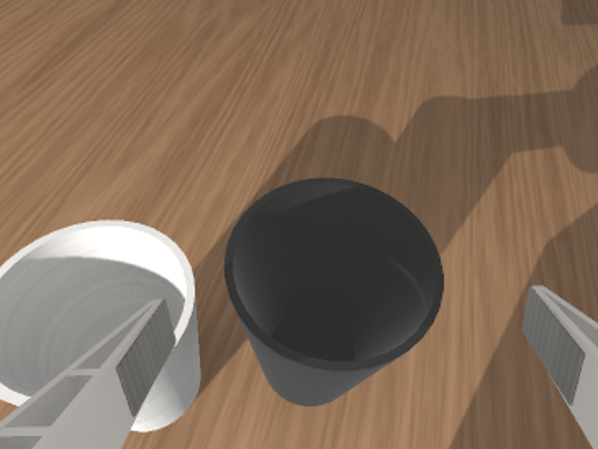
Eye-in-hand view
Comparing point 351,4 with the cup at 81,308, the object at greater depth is point 351,4.
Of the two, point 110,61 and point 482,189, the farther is point 110,61.
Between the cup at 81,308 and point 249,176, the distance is 0.160 metres.
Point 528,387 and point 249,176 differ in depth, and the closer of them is point 528,387.
